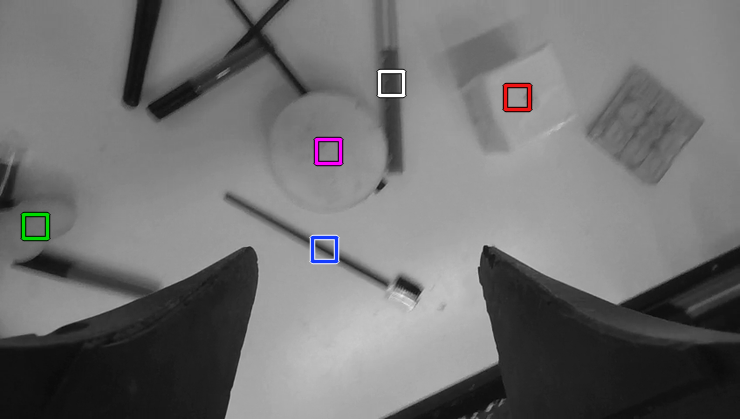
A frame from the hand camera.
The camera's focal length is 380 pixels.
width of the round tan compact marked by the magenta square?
Close to 9 cm.
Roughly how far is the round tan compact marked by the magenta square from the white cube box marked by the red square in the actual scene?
Best guess: 14 cm.
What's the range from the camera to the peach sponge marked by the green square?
Roughly 26 cm from the viewpoint.
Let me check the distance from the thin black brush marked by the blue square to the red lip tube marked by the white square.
They're about 14 cm apart.
